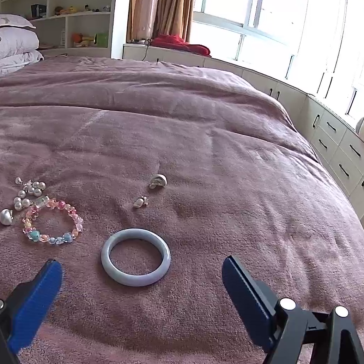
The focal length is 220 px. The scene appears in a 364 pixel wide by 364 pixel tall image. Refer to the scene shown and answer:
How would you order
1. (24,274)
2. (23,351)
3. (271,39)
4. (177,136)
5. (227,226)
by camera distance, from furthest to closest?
(271,39)
(177,136)
(227,226)
(24,274)
(23,351)

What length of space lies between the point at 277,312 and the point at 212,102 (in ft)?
2.004

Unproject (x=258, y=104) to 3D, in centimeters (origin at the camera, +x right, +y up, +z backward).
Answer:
(27.1, 26.7, -68.9)

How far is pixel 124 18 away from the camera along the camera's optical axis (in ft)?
4.542

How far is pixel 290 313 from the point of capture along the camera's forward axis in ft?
0.213

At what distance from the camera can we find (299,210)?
319 millimetres

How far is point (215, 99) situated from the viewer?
25.64 inches

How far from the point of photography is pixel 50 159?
1.032ft

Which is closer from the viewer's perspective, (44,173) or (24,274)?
(24,274)

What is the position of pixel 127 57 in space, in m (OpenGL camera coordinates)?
(-0.430, 1.112, -1.658)

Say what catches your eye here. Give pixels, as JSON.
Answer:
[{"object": "bracelet", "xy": [52, 222]}, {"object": "bangle", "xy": [136, 257]}]

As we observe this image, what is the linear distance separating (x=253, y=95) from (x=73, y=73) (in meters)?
0.660

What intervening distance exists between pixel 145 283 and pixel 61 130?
14.09 inches

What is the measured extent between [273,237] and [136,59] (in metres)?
1.881

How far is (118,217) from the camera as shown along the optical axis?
9.98 inches

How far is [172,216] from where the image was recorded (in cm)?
27.2

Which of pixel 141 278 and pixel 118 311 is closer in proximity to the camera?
pixel 118 311

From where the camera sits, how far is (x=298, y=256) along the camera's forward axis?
0.246 m
